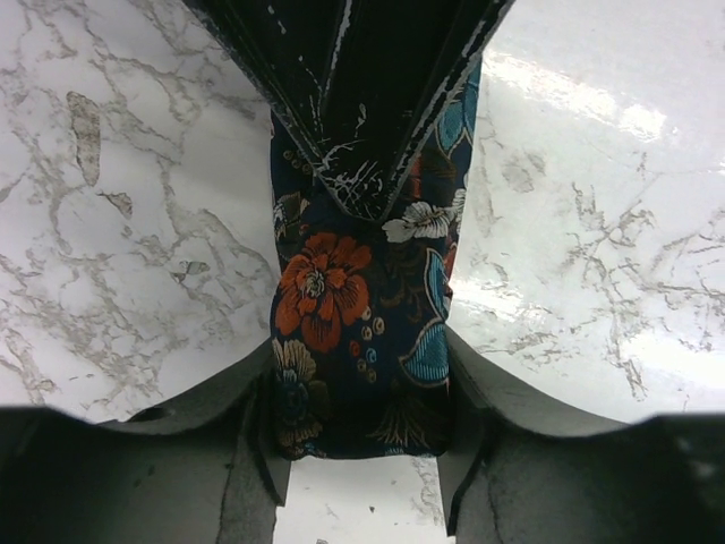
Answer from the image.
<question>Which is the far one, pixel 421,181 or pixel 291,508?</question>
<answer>pixel 291,508</answer>
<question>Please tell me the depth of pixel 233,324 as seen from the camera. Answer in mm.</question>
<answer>152</answer>
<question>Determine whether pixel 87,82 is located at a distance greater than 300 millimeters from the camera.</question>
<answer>nope</answer>
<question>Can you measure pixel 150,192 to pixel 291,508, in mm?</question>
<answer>130</answer>
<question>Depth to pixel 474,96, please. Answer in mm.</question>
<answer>129</answer>
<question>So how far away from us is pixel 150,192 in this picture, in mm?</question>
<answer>139</answer>
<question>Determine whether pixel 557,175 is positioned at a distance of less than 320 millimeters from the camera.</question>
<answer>yep</answer>
